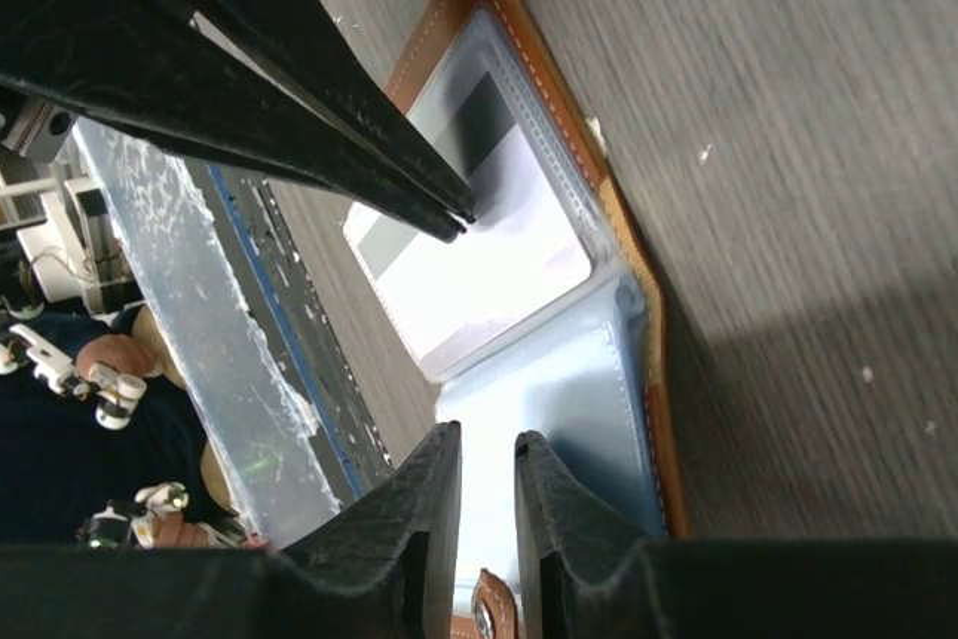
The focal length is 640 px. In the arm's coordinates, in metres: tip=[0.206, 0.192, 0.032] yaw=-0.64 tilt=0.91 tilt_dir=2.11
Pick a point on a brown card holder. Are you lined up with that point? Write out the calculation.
Brown card holder: at (569, 122)
Where the gripper would land if lowered straight down: (572, 395)
Offset right in the image: about -0.002 m
Offset up in the image: about 0.068 m
Image right, in the arm's axes = (cos(yaw), sin(yaw)) = (cos(-0.64), sin(-0.64)) = (0.802, -0.597)
Image up, in the arm's axes = (-sin(yaw), cos(yaw)) = (0.597, 0.802)
Move = offset right * image right + offset up * image up = -0.002 * (0.802, -0.597) + 0.068 * (0.597, 0.802) = (0.039, 0.056) m
Target = tip + move = (0.206, 0.192) + (0.039, 0.056) = (0.245, 0.248) m
Distance to move = sqrt(0.039^2 + 0.056^2) = 0.068 m
Lined up (within 0.02 m)? 0.068 >= 0.02, so no
